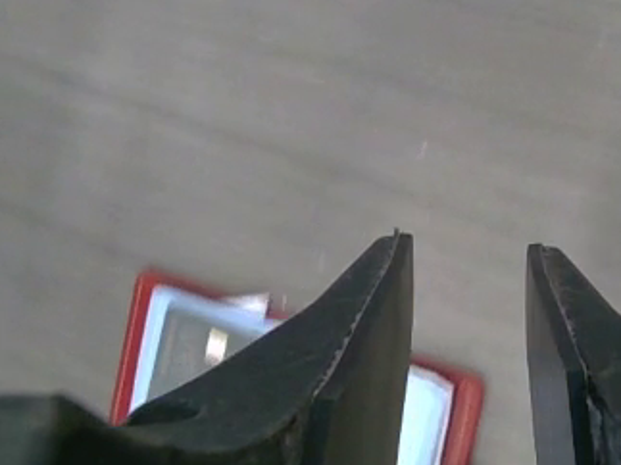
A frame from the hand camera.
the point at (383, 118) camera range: 318 millimetres
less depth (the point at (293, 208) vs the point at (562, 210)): the point at (562, 210)
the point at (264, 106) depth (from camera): 344 millimetres
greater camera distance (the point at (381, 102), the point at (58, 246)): the point at (58, 246)
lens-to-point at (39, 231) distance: 407 millimetres
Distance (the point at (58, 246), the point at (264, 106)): 122 millimetres
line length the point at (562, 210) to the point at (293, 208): 109 millimetres
